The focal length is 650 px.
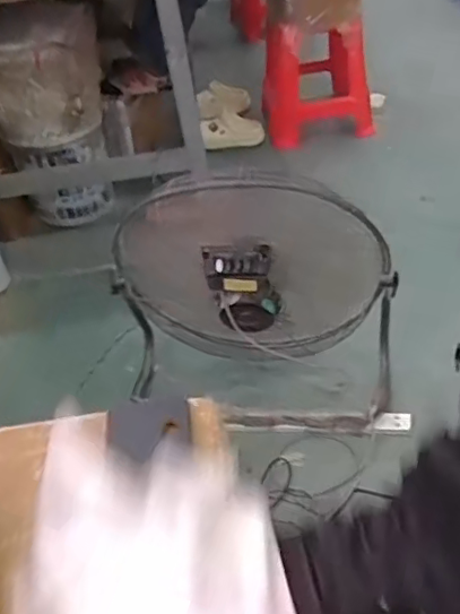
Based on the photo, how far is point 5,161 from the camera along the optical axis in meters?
1.860

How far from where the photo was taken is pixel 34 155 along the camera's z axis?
1.853m

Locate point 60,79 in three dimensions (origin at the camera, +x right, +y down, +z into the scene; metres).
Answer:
(-0.419, -0.563, 1.681)

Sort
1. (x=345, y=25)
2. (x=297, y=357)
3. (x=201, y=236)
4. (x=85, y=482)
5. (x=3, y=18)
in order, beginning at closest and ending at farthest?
(x=85, y=482)
(x=201, y=236)
(x=297, y=357)
(x=3, y=18)
(x=345, y=25)

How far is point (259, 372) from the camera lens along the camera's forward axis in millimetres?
1529

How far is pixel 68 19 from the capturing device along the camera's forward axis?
5.570 feet

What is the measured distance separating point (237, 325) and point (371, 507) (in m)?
0.443

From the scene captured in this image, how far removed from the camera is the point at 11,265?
186.6cm

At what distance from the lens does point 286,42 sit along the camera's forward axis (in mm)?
2129

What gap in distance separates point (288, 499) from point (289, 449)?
0.113 meters

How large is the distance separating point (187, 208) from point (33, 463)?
747mm

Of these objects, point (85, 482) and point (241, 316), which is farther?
point (241, 316)

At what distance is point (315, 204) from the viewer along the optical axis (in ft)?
3.739

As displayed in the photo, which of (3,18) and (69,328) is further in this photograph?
(69,328)

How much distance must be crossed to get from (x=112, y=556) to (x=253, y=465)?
1049mm

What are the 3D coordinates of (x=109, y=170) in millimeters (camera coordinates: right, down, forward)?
(-341, -388, 1907)

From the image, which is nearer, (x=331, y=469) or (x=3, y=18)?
(x=331, y=469)

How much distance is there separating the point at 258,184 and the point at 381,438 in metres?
0.611

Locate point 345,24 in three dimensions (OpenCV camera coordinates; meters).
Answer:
(0.377, -0.917, 2.136)

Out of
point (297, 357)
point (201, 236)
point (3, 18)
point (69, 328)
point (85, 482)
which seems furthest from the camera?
point (69, 328)

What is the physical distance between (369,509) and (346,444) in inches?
5.87

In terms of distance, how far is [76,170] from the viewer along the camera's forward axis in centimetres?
189.7

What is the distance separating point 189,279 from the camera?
4.344 ft
